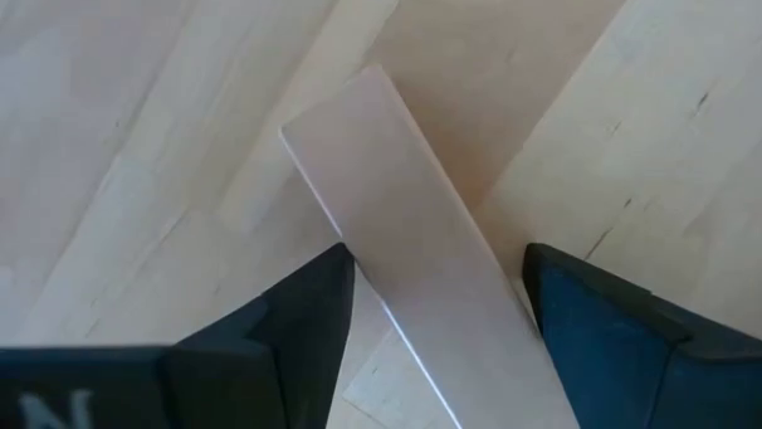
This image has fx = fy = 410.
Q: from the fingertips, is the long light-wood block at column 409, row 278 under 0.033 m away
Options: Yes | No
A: Yes
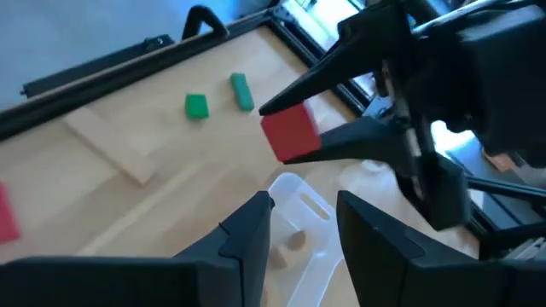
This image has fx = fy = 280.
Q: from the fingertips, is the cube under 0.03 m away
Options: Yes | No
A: No
